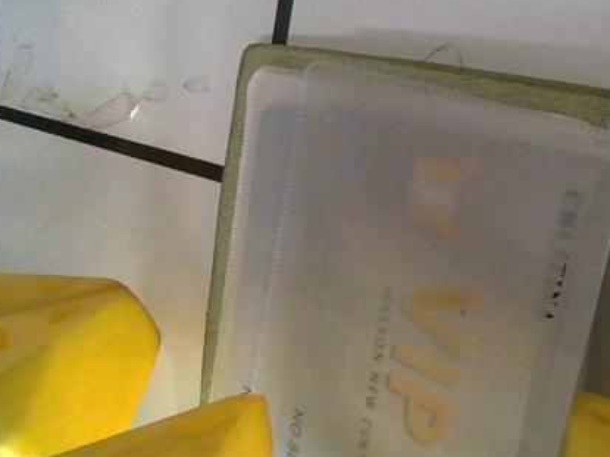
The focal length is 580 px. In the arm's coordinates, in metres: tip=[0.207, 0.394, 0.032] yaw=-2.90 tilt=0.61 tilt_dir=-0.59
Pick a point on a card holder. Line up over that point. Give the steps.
Card holder: at (232, 234)
Going straight down, the gripper lands at: (410, 417)
Gap right in the picture ≈ -0.041 m
Gap up in the picture ≈ 0.030 m
Picture right, in the arm's axes = (cos(yaw), sin(yaw)) = (cos(-2.90), sin(-2.90)) = (-0.971, -0.239)
Picture up, in the arm's axes = (-sin(yaw), cos(yaw)) = (0.239, -0.971)
Move = gap right · picture right + gap up · picture up = -0.041 · (-0.971, -0.239) + 0.030 · (0.239, -0.971) = (0.047, -0.019) m
Goal = tip + move = (0.207, 0.394) + (0.047, -0.019) = (0.254, 0.375) m
Length of the move = √(0.047² + (-0.019)²) = 0.051 m
Lined up before the move (within 0.02 m)? 0.051 ≥ 0.02, so no
